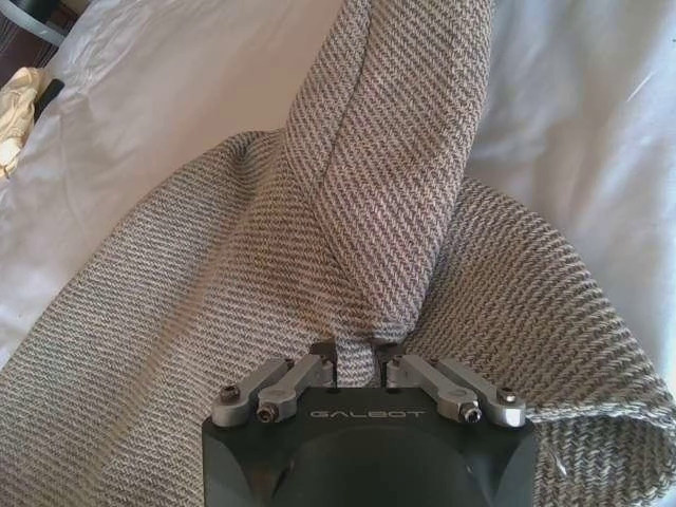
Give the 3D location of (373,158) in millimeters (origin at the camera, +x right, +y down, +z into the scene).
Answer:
(24, -58, 243)

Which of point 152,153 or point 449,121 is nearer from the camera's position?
point 449,121

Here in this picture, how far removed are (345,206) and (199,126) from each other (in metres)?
0.35

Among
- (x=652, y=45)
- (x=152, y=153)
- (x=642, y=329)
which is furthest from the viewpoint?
(x=152, y=153)

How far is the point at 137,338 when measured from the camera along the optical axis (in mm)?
312

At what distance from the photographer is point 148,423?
0.28 meters

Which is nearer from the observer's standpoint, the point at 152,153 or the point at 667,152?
the point at 667,152

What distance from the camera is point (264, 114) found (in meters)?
0.42

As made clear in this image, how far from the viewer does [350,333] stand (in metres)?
0.23

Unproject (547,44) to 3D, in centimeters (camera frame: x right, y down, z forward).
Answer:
(13.9, -13.7, 26.5)

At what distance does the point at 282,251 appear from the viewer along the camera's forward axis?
256mm

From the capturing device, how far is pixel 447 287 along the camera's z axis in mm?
233

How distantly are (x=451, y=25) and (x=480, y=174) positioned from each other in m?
0.09

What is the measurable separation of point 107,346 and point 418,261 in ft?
0.81

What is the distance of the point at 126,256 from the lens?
318mm

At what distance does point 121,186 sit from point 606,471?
60.4 cm

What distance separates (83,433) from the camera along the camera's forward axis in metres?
0.29

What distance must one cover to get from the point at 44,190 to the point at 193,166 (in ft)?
1.97

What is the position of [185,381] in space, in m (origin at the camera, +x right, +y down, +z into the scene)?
(-0.097, 0.083, 0.273)

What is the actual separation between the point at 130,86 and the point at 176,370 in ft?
2.05

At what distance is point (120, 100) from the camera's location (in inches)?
28.19

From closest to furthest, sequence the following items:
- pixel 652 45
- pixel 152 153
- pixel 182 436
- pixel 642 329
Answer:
pixel 642 329, pixel 652 45, pixel 182 436, pixel 152 153

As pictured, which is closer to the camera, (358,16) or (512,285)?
(512,285)
